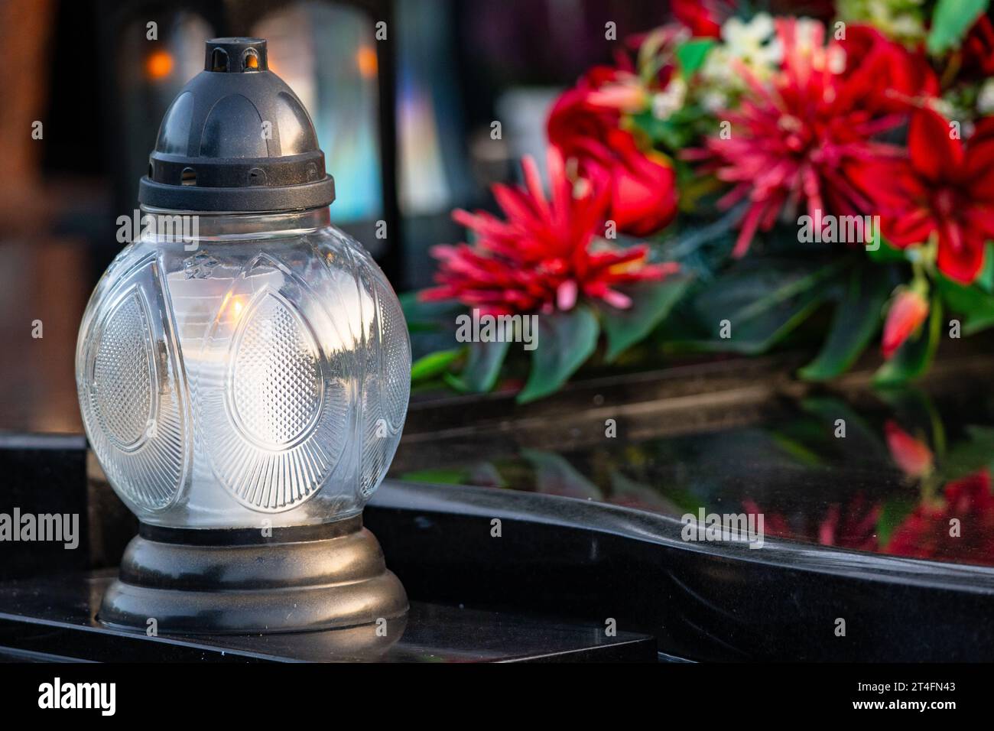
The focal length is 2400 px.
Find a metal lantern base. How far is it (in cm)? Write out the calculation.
Location: (255, 581)
Opposite edges: (112, 584), (398, 581)
Apparent size = sqrt((398 - 112)^2 + (584 - 581)^2) = 286 px
True size: about 12.5 cm
Distance from the camera = focal length * true size / apparent size = 2400 * 12.5 / 286 = 104.9 cm
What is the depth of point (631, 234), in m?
1.464
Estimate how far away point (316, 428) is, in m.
1.027
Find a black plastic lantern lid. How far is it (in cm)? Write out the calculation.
Location: (235, 141)
Opposite edges: (158, 139), (315, 141)
Apparent size = sqrt((315 - 158)^2 + (141 - 139)^2) = 157 px
True size: about 6.7 cm
Distance from the camera = focal length * true size / apparent size = 2400 * 6.7 / 157 = 102.4 cm
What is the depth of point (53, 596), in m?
1.123
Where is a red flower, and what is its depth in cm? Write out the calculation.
Location: (540, 250)
Opposite edges: (440, 264), (675, 264)
Apparent size = 675 - 440 = 235 px
True size: about 13.2 cm
Distance from the camera = focal length * true size / apparent size = 2400 * 13.2 / 235 = 134.8 cm
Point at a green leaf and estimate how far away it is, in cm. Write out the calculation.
Location: (764, 303)
Opposite edges: (695, 343), (850, 261)
Apparent size = sqrt((850 - 695)^2 + (343 - 261)^2) = 175 px
True size: about 10.5 cm
Distance from the camera = focal length * true size / apparent size = 2400 * 10.5 / 175 = 144.0 cm
